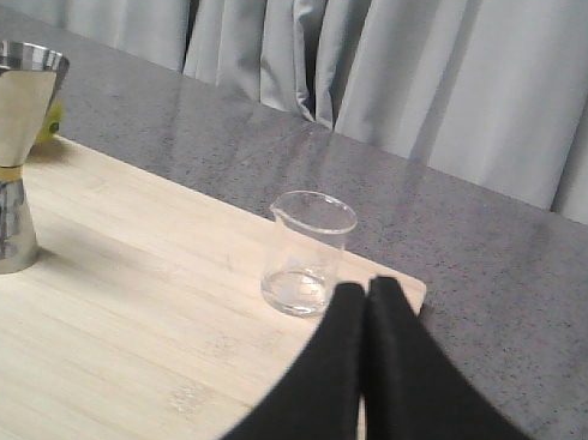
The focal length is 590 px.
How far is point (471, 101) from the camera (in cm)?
74.9
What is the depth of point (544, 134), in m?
0.71
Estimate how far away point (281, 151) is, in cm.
65.4
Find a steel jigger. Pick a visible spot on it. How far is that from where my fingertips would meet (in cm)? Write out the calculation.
Where the fingertips would meet: pixel (375, 321), depth ≈ 11.7 cm
Steel jigger: pixel (23, 72), depth ≈ 29.2 cm
Ahead = object depth - fingertip depth = 29.2 - 11.7 = 17.5 cm
Right of the fingertips ≈ -17.3 cm
Down from the fingertips ≈ -7.6 cm
Total distance = sqrt(ahead^2 + right^2 + down^2) = sqrt(17.5^2 + (-17.3)^2 + (-7.6)^2) = 25.8 cm
